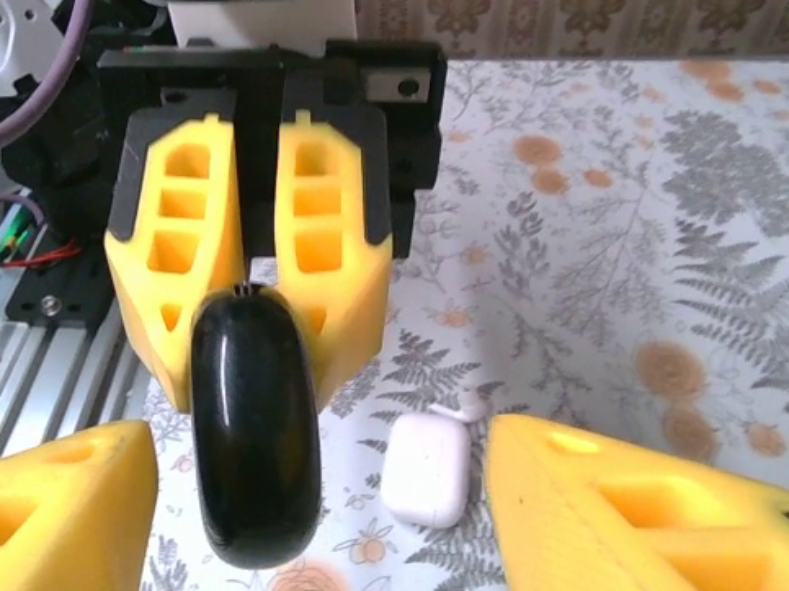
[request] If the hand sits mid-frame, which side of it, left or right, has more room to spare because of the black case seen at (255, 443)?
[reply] Right
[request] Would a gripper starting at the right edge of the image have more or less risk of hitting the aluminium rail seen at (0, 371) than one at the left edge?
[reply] Less
